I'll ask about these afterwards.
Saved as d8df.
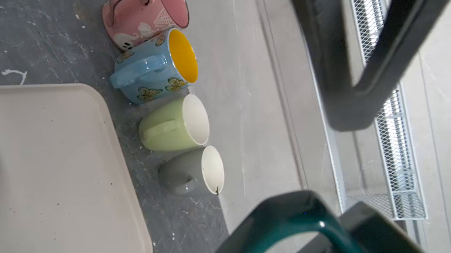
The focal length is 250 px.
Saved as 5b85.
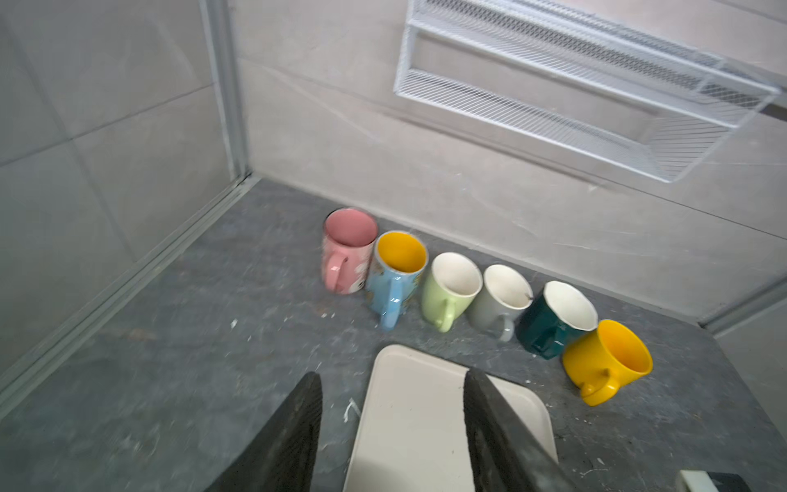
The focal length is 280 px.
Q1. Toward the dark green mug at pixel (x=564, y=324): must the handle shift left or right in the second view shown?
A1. Right.

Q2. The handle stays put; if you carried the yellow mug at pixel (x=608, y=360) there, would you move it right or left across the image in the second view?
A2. Left.

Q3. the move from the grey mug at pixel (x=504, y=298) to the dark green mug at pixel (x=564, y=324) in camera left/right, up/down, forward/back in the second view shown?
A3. Right by 70mm / down by 25mm / back by 48mm.

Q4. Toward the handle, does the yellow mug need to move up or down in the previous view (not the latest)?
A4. Up.

